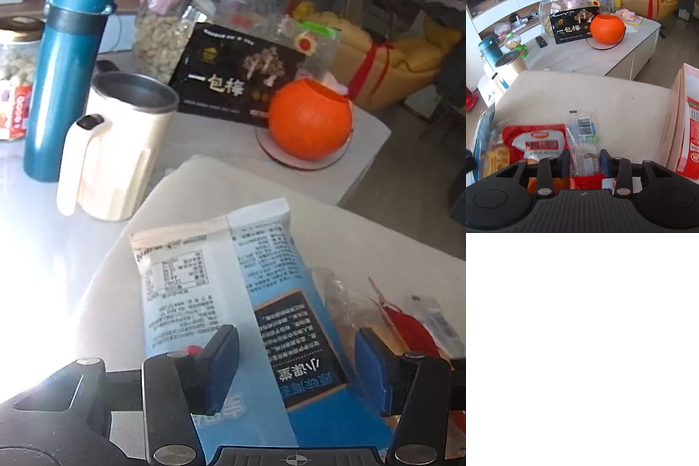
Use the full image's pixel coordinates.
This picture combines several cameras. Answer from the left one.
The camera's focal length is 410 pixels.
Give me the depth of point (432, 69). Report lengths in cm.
~169 centimetres

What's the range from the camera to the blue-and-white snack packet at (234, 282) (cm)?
~18 centimetres

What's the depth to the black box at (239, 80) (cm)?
~71 centimetres

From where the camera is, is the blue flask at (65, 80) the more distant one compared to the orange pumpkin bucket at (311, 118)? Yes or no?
no

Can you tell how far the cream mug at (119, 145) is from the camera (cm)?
~37 centimetres

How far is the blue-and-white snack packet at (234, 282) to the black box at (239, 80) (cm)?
~60 centimetres

